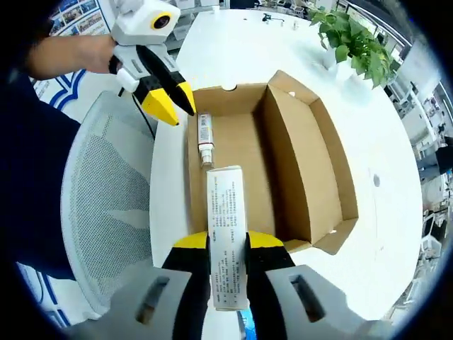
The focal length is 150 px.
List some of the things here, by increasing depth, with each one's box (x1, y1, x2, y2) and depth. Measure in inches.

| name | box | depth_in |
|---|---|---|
| brown cardboard box | [188, 71, 358, 254] | 7.8 |
| white tube bottle | [198, 113, 214, 166] | 11.0 |

